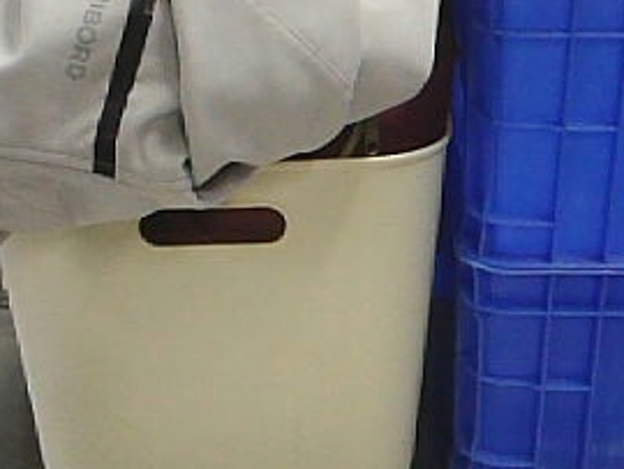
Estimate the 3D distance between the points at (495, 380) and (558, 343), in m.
0.043
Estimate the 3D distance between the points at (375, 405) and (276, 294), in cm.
9.2
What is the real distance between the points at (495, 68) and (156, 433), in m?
0.279
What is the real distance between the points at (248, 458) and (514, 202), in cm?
21.4
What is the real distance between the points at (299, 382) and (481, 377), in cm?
10.9
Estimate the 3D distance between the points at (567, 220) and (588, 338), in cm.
7.4
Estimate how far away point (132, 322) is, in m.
0.618
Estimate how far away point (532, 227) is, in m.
0.619
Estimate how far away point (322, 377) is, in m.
0.642
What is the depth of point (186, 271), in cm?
60.7
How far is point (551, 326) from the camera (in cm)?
64.2
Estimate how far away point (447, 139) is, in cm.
62.9
